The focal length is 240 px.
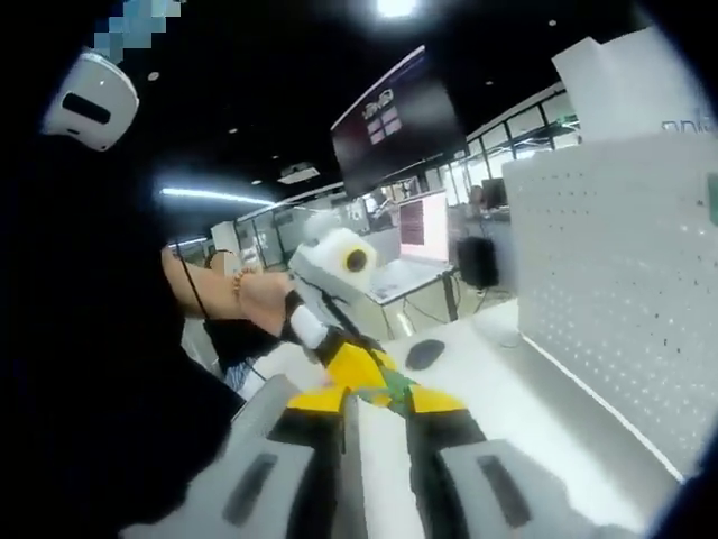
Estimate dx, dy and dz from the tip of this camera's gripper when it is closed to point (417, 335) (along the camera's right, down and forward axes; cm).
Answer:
(10.5, 10.4, 48.7)

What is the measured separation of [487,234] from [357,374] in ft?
8.980

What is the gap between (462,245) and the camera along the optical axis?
269.2 centimetres

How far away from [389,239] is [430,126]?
12.710ft

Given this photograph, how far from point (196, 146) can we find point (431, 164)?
3.345 meters

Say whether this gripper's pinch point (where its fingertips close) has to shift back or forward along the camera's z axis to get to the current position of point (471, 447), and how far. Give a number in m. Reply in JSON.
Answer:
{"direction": "back", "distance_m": 0.070}

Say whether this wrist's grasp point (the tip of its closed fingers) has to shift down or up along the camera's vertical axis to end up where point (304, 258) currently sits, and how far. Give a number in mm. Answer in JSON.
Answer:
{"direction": "up", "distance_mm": 72}

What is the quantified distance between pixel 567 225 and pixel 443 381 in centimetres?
35.2

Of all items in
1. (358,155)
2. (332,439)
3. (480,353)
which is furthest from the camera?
(358,155)

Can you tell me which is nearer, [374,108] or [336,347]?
[336,347]

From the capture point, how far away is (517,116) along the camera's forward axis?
297.6 centimetres

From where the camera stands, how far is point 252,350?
3.282 ft

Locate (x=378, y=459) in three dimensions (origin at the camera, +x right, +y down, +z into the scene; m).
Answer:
(0.006, 0.277, 0.278)

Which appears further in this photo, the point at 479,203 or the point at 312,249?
the point at 479,203

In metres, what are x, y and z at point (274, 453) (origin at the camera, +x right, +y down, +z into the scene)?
(-0.030, 0.052, 0.051)

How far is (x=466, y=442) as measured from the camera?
0.204ft

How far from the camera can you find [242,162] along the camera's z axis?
10.898 feet

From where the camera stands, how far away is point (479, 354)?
456 mm

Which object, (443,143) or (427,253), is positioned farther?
(427,253)

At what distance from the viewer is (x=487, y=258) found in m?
2.445

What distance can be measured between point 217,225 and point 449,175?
5.806 m

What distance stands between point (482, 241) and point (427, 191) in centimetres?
192.2

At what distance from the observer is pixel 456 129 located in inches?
18.02

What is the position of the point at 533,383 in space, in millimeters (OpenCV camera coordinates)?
(282, 191, 319)

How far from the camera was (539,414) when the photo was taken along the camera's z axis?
0.829 ft

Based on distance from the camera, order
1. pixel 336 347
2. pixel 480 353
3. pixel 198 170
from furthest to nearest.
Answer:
1. pixel 198 170
2. pixel 480 353
3. pixel 336 347

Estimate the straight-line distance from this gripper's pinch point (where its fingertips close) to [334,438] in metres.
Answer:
0.065
